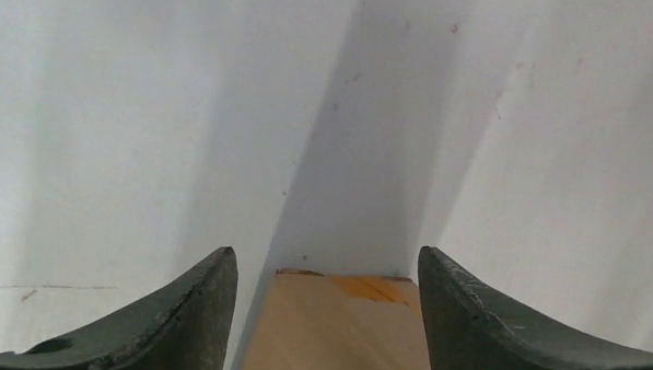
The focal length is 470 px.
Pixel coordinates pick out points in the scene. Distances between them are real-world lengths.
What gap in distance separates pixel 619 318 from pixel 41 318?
0.496 m

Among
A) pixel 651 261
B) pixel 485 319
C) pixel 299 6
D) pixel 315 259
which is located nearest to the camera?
pixel 485 319

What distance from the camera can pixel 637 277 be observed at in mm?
442

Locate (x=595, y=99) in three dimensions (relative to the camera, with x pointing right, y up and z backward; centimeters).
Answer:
(17.5, 5.6, -30.2)

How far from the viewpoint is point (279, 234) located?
22.2 cm

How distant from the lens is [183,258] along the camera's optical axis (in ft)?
0.666

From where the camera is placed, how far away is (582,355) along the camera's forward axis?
6.4cm

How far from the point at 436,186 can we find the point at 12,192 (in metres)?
0.196

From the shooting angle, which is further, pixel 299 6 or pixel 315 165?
pixel 315 165

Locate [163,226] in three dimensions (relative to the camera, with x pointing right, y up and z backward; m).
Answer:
(-0.067, -0.017, -0.193)

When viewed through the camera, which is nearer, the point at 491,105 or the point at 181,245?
the point at 181,245

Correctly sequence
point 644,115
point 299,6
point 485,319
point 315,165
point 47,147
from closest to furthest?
point 485,319, point 47,147, point 299,6, point 315,165, point 644,115

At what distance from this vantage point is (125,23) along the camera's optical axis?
16.0cm

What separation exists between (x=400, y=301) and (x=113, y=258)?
13.8 centimetres

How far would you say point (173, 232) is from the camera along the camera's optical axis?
0.196m

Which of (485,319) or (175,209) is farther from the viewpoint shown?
(175,209)

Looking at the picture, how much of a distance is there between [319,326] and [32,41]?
144 millimetres

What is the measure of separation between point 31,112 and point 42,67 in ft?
0.050

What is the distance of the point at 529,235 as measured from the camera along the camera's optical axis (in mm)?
325

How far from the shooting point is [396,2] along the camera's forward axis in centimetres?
20.7

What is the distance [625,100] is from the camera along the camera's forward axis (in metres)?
0.319

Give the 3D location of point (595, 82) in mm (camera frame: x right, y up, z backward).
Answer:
(171, 65, -295)

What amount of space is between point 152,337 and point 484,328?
59 millimetres
